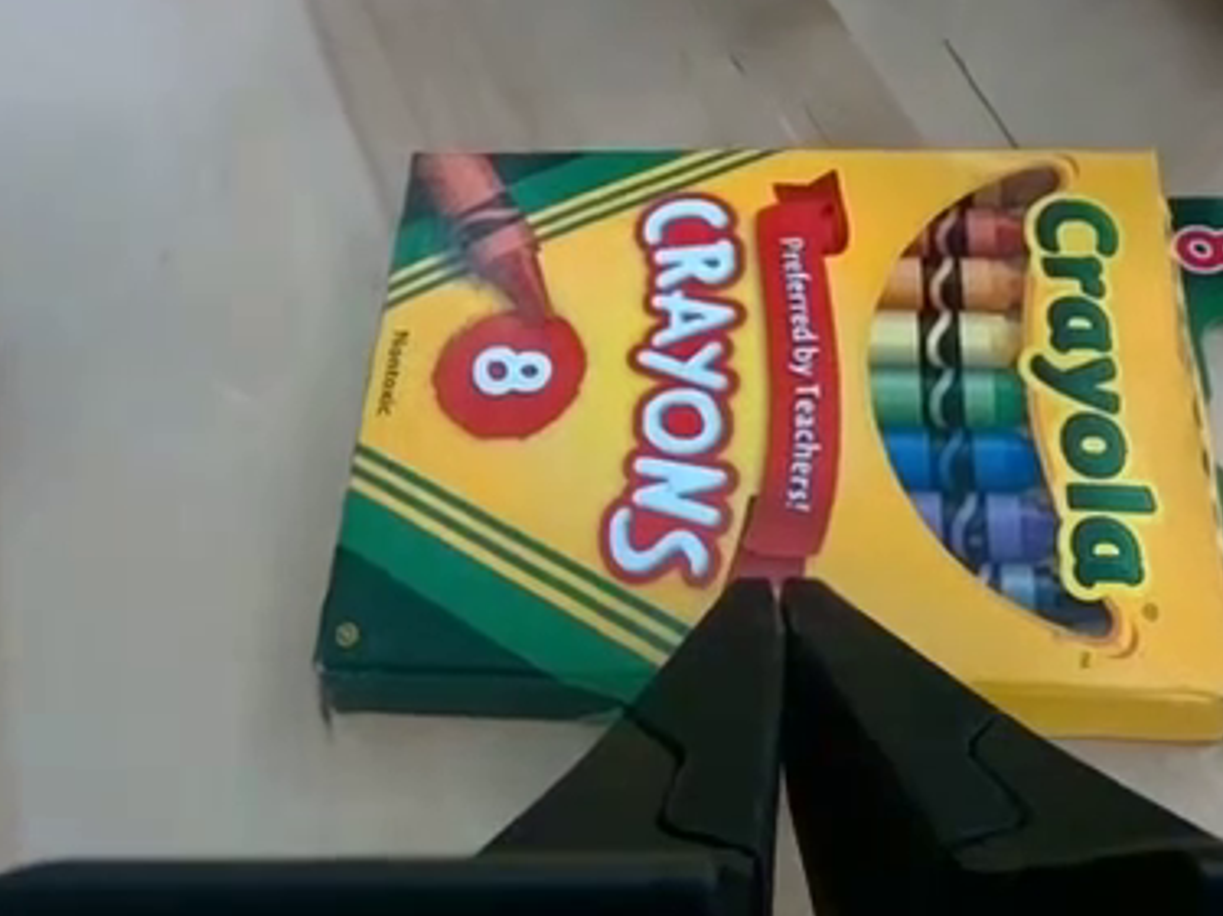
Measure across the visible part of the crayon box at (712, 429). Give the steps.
Real size ≈ 9.5 cm
Opposite edges: (362, 417), (1206, 448)
Size in pixels = √((1206 − 362)² + (448 − 417)²) = 845 px
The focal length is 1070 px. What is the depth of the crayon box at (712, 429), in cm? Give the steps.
Depth = focal length × real size ÷ size in pixels = 1070 × 9.5 ÷ 845 = 12.0 cm
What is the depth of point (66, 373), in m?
0.144
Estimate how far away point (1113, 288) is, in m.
0.126
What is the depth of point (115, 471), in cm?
13.6
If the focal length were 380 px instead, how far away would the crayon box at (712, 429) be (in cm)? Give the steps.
Depth = focal length × real size ÷ size in pixels = 380 × 9.5 ÷ 845 = 4.3 cm
